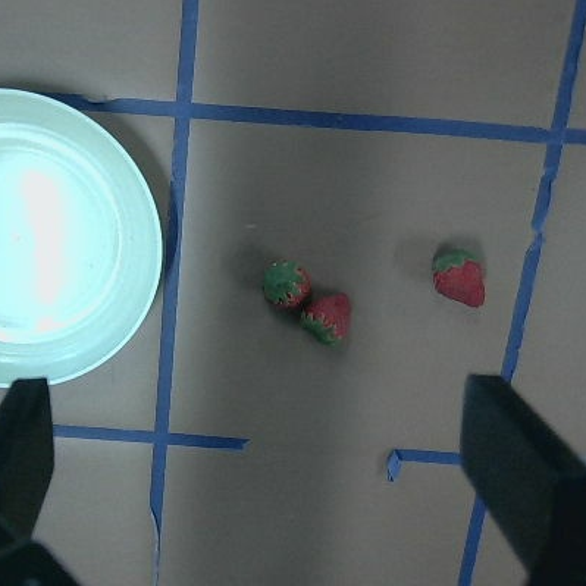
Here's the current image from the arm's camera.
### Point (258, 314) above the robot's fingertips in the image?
yes

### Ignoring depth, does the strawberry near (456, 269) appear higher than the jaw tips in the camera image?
yes

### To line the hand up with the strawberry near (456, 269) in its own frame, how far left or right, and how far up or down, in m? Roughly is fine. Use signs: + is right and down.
0.14, 0.04

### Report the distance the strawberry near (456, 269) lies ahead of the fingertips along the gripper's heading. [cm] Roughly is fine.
27

